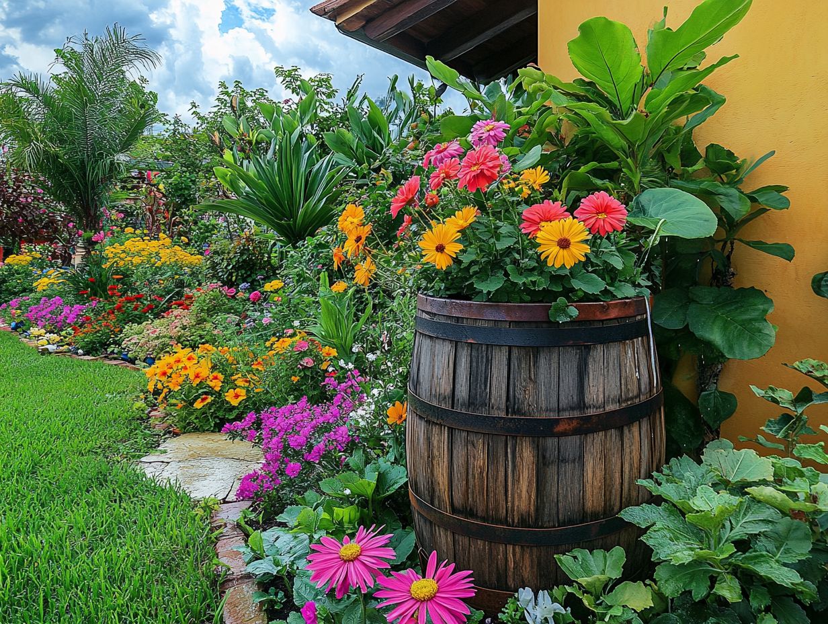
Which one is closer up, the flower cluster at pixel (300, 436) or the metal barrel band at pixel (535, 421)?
the metal barrel band
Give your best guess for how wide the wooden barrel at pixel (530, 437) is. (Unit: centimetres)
69.9 centimetres
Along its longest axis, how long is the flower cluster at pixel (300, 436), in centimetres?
61.9 centimetres
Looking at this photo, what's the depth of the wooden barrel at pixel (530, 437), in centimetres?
180.5 centimetres
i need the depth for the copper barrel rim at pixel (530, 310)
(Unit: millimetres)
1789 millimetres
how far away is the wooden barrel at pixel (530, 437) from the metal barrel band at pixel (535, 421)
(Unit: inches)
1.7 inches
